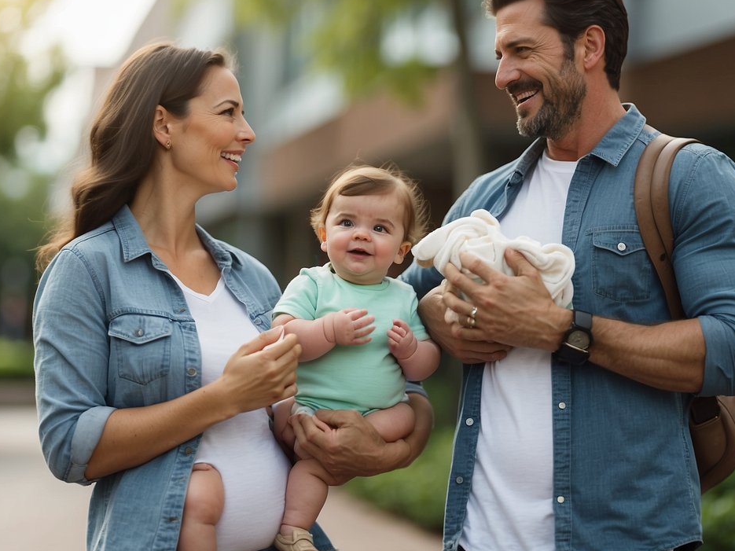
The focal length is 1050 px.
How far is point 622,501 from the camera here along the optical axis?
2907mm

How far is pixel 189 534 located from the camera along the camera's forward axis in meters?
2.83

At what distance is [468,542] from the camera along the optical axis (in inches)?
121

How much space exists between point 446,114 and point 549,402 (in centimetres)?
1236

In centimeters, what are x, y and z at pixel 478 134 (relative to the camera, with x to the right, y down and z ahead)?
(118, -150, 1122)

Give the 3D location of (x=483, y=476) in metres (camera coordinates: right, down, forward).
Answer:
(0.34, 0.58, 3.06)

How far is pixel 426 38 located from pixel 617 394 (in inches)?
672

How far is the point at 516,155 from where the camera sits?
17.7 m

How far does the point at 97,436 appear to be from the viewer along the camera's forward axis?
2719mm

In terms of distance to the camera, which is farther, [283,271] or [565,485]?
[283,271]

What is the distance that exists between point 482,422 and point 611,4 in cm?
132

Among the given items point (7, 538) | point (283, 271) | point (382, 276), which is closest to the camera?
point (382, 276)

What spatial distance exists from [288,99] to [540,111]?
26.0 metres

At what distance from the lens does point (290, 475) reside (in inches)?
121

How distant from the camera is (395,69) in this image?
39.1 ft

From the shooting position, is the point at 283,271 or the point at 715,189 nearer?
the point at 715,189

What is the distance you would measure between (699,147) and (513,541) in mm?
1223

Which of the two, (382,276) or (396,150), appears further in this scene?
(396,150)

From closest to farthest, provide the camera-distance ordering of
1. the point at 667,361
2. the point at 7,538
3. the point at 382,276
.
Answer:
the point at 667,361 → the point at 382,276 → the point at 7,538

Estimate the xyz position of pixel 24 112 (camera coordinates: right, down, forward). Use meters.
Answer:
(-5.80, -2.75, 17.73)

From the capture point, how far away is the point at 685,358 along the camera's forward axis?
2737mm

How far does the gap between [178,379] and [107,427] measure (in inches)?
9.7

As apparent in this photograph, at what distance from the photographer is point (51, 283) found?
9.35 feet
